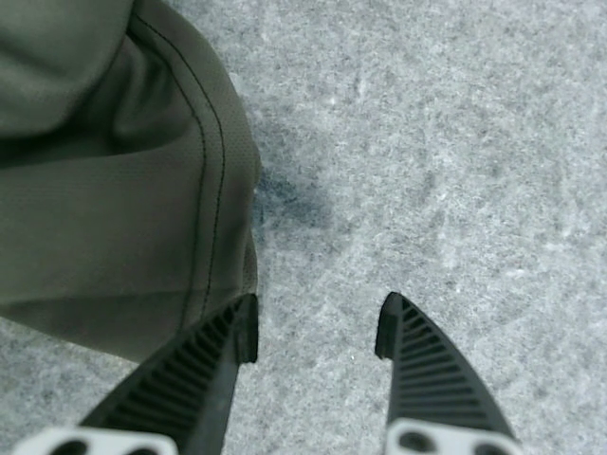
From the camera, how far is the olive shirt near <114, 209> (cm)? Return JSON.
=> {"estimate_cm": 13.9}
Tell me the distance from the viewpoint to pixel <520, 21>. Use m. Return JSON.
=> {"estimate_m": 0.193}
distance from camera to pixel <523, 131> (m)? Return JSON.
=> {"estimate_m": 0.187}
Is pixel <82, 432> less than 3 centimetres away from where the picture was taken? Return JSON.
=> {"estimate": false}
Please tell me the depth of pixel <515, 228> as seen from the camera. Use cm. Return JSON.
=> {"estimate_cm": 18.2}
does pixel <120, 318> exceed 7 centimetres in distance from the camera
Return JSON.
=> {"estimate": true}
